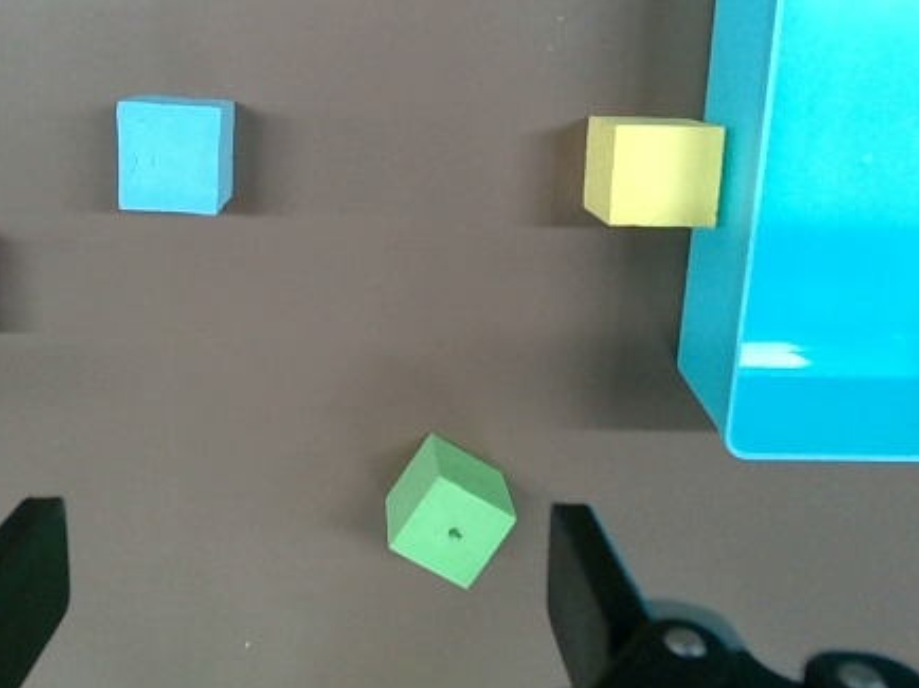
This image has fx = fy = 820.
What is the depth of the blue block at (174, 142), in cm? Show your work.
Physical size ≈ 6.6 cm
Opposite edges: (172, 211), (176, 97)
Size in the image = √((176 − 172)² + (211 − 97)²) = 114 px
Distance from the camera = focal length × physical size / size in the image = 820 × 6.6 / 114 = 47.5 cm
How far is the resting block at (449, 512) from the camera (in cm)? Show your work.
Physical size ≈ 8.1 cm
Opposite edges: (397, 483), (502, 541)
Size in the image = √((502 − 397)² + (541 − 483)²) = 120 px
Distance from the camera = focal length × physical size / size in the image = 820 × 8.1 / 120 = 55.4 cm
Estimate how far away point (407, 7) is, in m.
0.52
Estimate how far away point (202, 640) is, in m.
0.61
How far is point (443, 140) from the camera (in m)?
0.53
